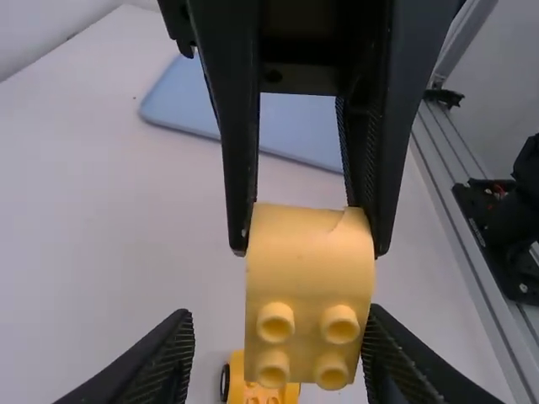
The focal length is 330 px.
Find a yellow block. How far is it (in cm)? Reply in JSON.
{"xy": [309, 268], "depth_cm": 8.1}
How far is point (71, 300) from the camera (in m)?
0.281
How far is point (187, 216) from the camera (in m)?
0.380
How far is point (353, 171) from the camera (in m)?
0.108
